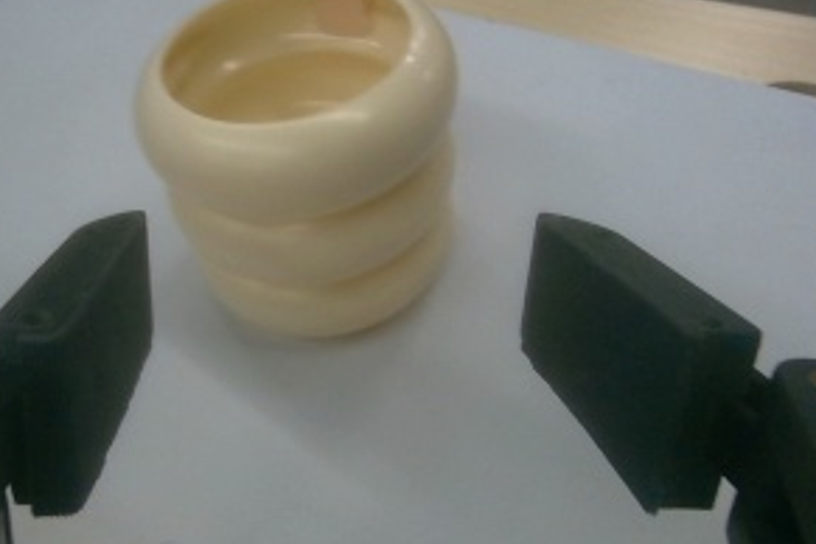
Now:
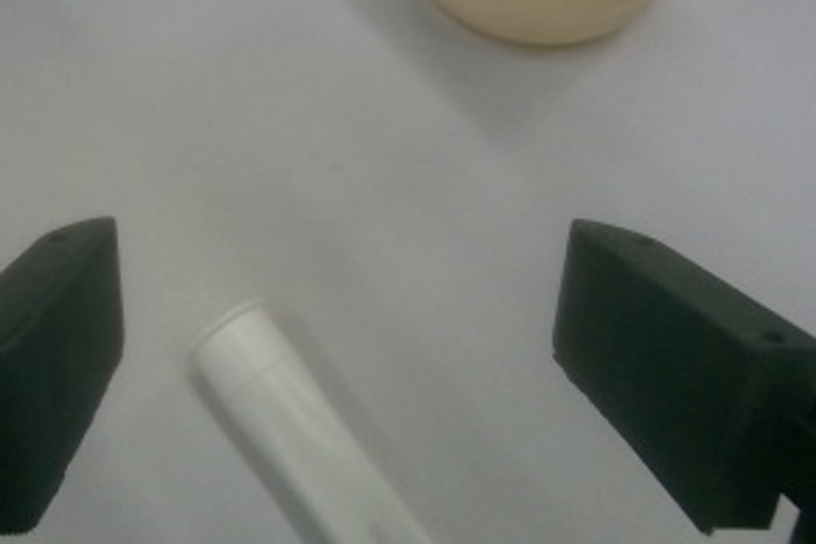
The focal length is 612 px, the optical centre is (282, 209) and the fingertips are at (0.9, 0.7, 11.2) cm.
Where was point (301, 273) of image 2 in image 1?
out of view
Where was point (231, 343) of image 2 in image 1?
out of view
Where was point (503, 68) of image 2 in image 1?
[333, 362]
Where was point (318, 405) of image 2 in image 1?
out of view
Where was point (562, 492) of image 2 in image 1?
out of view
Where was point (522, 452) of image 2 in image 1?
out of view
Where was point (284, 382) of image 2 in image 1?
out of view
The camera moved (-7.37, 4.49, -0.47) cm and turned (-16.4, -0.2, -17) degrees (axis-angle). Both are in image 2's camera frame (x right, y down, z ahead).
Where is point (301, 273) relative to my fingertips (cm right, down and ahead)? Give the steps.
Same point in image 1: out of view, so can't triangulate
Depth ≈ 19.8 cm
Right of the camera = (x - centre x) × depth / focal length = (301 - 282) × 19.8 / 612 = 0.6 cm
Down from the camera = (y - centre y) × depth / focal length = (273 - 209) × 19.8 / 612 = 2.1 cm
Offset = (right, down, depth) - fingertips = (0.6, 2.1, 19.8) - (0.9, 0.7, 11.2) = (-0.3, 1.4, 8.6) cm
Is that point where the fingertips would close? no
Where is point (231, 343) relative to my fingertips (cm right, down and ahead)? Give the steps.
Same point in image 1: out of view, so can't triangulate
Depth ≈ 16.3 cm
Right of the camera = (x - centre x) × depth / focal length = (231 - 282) × 16.3 / 612 = -1.4 cm
Down from the camera = (y - centre y) × depth / focal length = (343 - 209) × 16.3 / 612 = 3.6 cm
Offset = (right, down, depth) - fingertips = (-1.4, 3.6, 16.3) - (0.9, 0.7, 11.2) = (-2.3, 2.9, 5.1) cm
Is that point where the fingertips would close? no
